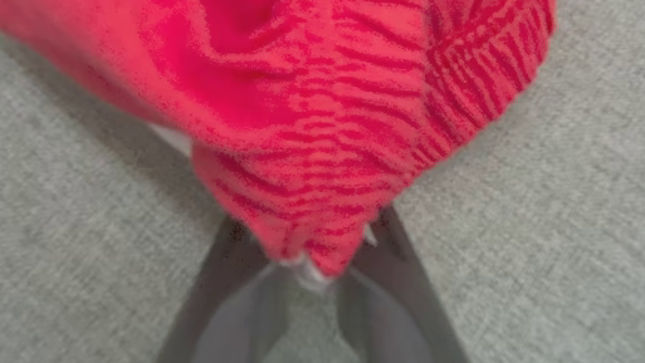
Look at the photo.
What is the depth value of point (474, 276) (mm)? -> 113
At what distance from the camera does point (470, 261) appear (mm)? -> 114
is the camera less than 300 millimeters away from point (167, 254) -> yes
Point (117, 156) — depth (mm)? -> 117
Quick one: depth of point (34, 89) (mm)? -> 120
